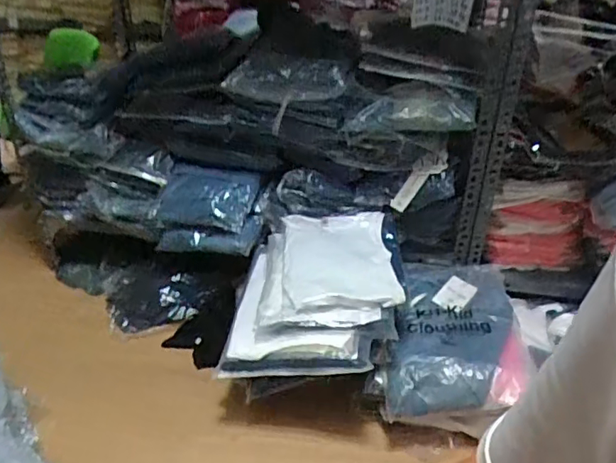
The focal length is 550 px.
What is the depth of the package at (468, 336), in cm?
104.5
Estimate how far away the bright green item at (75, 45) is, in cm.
170.6
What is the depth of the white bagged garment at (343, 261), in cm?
106.0
